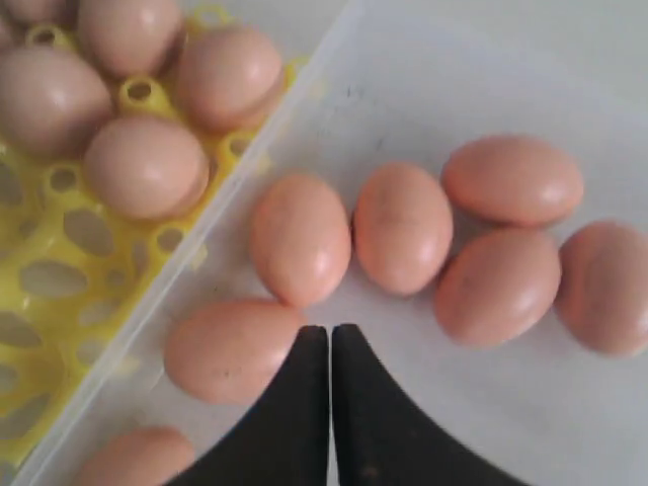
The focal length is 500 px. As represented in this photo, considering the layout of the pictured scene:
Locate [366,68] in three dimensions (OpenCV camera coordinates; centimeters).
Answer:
(2.3, -8.2, 26.4)

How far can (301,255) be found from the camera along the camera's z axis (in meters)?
0.196

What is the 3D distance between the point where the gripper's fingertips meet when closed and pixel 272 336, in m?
0.070

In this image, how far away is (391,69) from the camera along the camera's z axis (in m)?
0.265

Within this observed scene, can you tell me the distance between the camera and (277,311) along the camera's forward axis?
19.2cm

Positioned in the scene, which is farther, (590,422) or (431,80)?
(431,80)

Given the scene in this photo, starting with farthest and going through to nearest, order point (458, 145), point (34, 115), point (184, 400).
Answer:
point (458, 145) → point (184, 400) → point (34, 115)

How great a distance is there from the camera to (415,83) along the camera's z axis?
263 millimetres

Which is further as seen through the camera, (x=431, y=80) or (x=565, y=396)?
(x=431, y=80)

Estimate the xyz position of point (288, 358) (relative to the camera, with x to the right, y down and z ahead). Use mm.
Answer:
(-7, 27, 99)

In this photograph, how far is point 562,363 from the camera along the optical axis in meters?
0.228

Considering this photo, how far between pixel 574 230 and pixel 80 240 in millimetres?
224

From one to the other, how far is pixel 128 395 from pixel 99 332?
0.050 m

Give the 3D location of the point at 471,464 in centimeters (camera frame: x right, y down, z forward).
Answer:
(1.9, 3.1, 6.4)

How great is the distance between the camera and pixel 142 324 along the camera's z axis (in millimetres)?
179

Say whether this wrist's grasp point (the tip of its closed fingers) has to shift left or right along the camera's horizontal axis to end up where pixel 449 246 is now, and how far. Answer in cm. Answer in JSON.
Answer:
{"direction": "right", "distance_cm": 5.1}

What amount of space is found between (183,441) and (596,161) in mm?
231

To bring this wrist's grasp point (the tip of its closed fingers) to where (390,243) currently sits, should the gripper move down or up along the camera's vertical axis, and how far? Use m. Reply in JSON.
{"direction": "up", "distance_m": 0.026}

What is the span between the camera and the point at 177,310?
214 millimetres

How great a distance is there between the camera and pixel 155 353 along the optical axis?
218 mm

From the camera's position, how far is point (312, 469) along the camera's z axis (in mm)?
64

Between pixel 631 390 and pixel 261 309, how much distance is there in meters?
0.171

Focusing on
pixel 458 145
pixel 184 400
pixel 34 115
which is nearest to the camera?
pixel 34 115

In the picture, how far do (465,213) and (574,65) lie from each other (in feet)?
0.396

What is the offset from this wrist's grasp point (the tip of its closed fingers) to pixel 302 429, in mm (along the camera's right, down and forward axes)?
(-5, -3, -45)

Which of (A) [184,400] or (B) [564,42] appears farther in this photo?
(B) [564,42]

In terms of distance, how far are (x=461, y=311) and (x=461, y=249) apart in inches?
1.19
